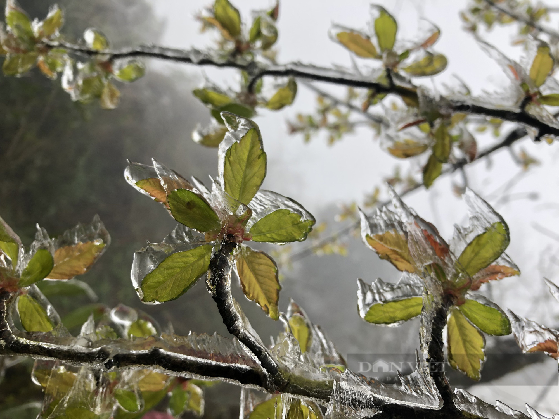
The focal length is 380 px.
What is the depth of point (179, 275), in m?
0.137
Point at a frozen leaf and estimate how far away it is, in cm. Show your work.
Position in the image: (242, 161)
Endpoints: (240, 201), (243, 119)
Size in the image = √((243 − 240)² + (201 − 119)²) = 82 px
True size ≈ 3.0 cm
Distance = focal length × true size ÷ size in the image = 380 × 3.0 ÷ 82 = 13.9 cm
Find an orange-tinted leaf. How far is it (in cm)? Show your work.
Position in the image: (75, 259)
Endpoints: (47, 276), (103, 242)
Size in the image = √((103 − 47)² + (276 − 242)²) = 66 px
True size ≈ 3.1 cm
Distance = focal length × true size ÷ size in the image = 380 × 3.1 ÷ 66 = 17.8 cm
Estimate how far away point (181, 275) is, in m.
0.137
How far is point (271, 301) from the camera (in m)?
0.156
